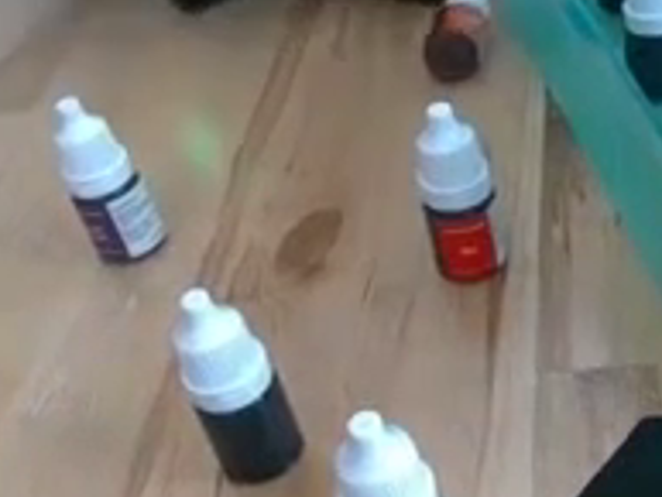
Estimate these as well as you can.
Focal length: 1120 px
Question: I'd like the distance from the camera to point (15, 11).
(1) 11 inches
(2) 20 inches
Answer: 2

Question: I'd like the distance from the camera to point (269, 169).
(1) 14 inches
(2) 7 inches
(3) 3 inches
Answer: 1

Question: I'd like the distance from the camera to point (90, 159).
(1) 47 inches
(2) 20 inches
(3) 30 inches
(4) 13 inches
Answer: 4

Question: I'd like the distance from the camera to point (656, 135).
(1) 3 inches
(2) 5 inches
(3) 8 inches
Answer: 3

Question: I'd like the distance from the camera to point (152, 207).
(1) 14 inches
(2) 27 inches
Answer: 1

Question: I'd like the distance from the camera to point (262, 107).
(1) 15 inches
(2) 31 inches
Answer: 1

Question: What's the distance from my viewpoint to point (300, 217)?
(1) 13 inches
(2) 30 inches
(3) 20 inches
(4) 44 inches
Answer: 1

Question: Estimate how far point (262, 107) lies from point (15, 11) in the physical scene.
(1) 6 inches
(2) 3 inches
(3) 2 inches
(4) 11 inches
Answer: 1

